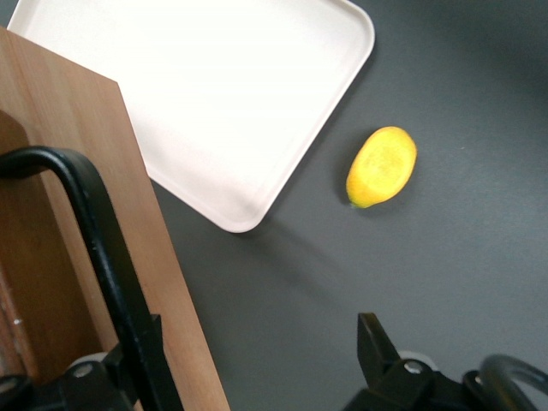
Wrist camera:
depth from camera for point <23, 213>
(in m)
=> Roughly 0.124 meters from the viewpoint.
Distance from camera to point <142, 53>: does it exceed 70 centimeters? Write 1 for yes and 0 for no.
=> 0
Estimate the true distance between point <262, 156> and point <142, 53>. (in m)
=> Around 0.182 meters.
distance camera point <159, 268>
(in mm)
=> Close to 193 millimeters.
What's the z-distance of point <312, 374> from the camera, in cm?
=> It's about 38.7 centimeters away.
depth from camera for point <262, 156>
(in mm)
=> 365 millimeters or so.
